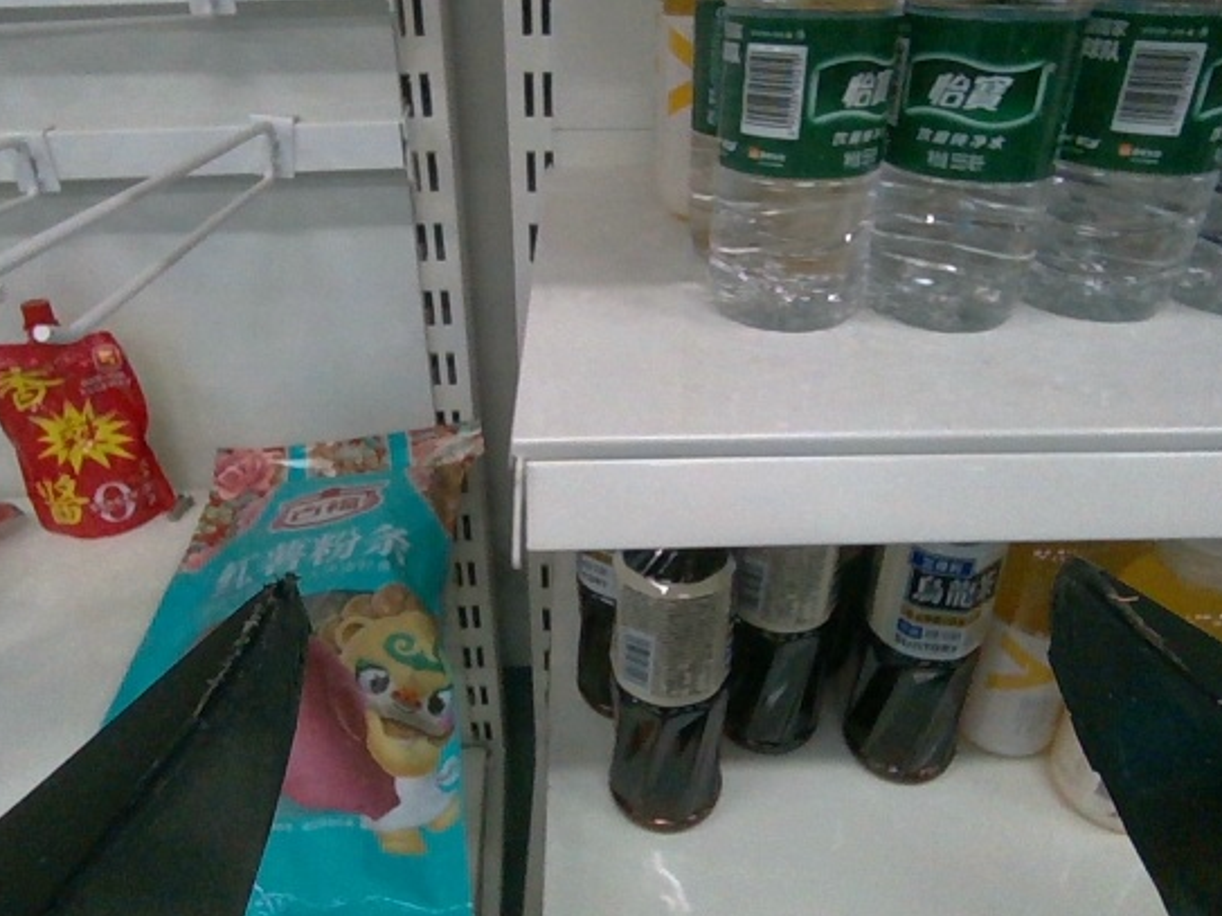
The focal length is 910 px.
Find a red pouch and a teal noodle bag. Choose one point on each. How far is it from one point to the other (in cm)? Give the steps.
Red pouch: at (70, 410), depth ≈ 61.2 cm
Teal noodle bag: at (367, 854), depth ≈ 39.0 cm
Gap in the image plane ≈ 32.1 cm
Depth gap = 61.2 − 39.0 = 22.2 cm
Straight-line distance = √(gap in the image plane² + depth gap²) = √(32.1² + 22.2²) = 39.0 cm
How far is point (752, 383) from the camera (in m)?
0.32
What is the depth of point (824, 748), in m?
0.55
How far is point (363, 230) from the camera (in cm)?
61.3
